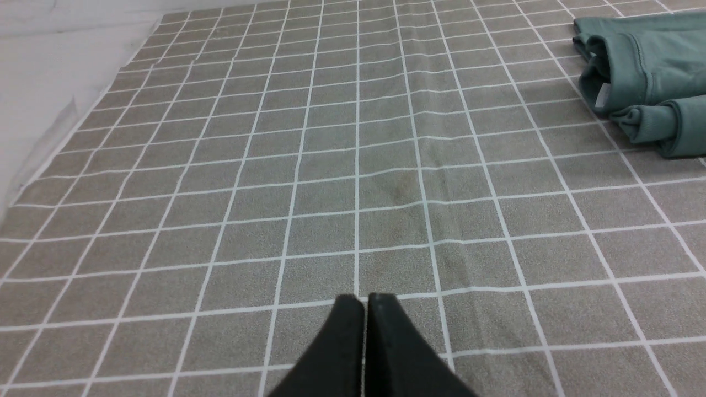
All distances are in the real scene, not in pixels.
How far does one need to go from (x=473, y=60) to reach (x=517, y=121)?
120mm

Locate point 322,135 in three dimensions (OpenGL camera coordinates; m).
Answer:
(-0.028, 0.061, -0.434)

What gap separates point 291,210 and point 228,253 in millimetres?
55

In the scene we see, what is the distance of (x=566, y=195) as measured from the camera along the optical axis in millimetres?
337

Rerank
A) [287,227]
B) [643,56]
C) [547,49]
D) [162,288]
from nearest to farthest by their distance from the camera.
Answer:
[162,288]
[287,227]
[643,56]
[547,49]

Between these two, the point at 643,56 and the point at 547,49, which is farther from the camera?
the point at 547,49

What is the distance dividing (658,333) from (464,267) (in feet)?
0.337

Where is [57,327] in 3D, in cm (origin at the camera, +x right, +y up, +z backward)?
(-18.1, -7.5, -30.5)

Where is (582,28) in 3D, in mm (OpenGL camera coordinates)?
(235, 183, -519)

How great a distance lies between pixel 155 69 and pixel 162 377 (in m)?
0.426

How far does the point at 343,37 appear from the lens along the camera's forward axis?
59.3 centimetres

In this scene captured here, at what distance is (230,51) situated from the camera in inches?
23.72

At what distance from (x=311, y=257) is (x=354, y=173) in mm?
90

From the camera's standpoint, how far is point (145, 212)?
0.381 metres

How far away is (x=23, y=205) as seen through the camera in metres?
0.408

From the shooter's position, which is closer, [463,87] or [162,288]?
[162,288]

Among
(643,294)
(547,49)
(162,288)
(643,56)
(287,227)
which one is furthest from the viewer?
(547,49)

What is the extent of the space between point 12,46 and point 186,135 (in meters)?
0.446

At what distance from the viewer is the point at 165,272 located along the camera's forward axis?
1.080 ft

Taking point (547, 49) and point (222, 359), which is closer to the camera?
point (222, 359)

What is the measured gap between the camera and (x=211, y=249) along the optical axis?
340 millimetres

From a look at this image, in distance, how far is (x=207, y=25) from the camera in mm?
680

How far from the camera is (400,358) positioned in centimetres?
8.5
